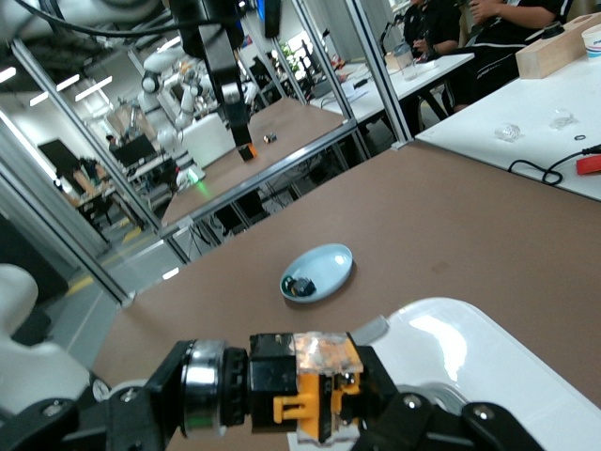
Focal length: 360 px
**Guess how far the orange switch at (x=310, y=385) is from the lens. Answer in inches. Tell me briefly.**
5.0 inches, roughly.

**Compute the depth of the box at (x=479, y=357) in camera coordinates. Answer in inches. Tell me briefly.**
The camera is 12.9 inches from the box at (x=479, y=357).

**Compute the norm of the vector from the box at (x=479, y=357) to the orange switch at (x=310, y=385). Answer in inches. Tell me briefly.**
Estimated: 10.4 inches.

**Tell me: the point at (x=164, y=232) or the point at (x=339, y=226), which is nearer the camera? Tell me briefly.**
The point at (x=339, y=226) is closest.

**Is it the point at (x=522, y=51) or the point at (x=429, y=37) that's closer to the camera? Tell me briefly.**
Looks like the point at (x=522, y=51).

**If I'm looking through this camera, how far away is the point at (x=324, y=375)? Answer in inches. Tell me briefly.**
4.9 inches.

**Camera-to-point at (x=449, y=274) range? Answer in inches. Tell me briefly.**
Somewhere near 25.7 inches.

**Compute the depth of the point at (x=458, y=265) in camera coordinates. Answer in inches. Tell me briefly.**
Maybe 26.0 inches.

